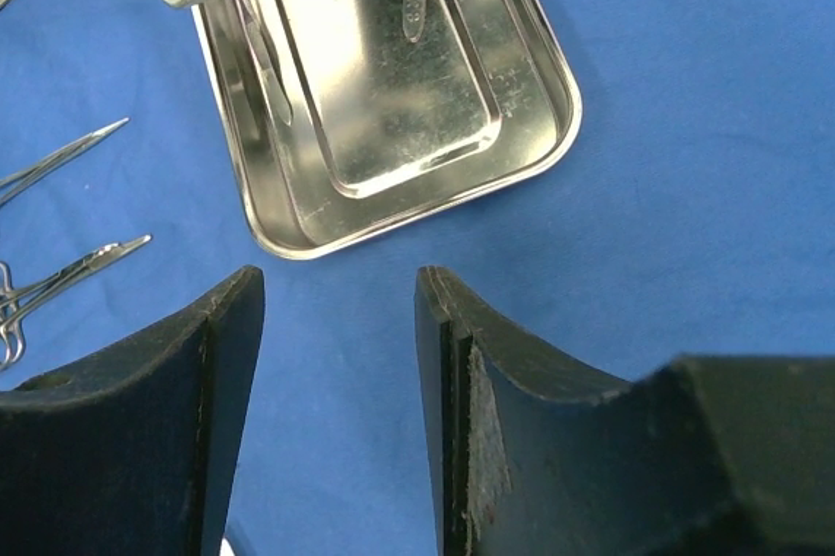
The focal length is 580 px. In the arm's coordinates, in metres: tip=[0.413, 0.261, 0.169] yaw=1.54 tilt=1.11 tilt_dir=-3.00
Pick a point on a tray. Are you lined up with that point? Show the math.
Tray: pixel (370, 132)
Spot straight below the gripper: (440, 301)
Error right in the image: about -0.036 m
Error up in the image: about 0.090 m
Image right, in the arm's axes = (cos(yaw), sin(yaw)) = (cos(1.54), sin(1.54)) = (0.031, 1.000)
Image up, in the arm's axes = (-sin(yaw), cos(yaw)) = (-1.000, 0.031)
Move = error right * image right + error up * image up = -0.036 * (0.031, 1.000) + 0.090 * (-1.000, 0.031) = (-0.091, -0.033) m
Target = tip + move = (0.413, 0.261) + (-0.091, -0.033) = (0.322, 0.228) m
Distance to move = sqrt((-0.091)^2 + (-0.033)^2) = 0.097 m
Lined up (within 0.02 m)? 0.097 >= 0.02, so no
